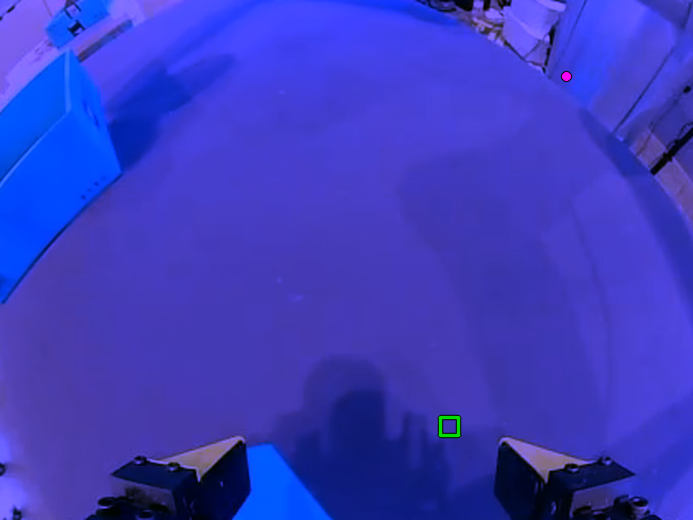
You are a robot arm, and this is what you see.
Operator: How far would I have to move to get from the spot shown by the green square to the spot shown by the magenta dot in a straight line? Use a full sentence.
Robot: A string stretched from the spot shown by the green square to the spot shown by the magenta dot would measure 0.898 m.
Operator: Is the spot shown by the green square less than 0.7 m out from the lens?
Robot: Yes
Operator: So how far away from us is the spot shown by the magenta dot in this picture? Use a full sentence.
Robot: In this image, the depth of the spot shown by the magenta dot is roughly 0.685 m.
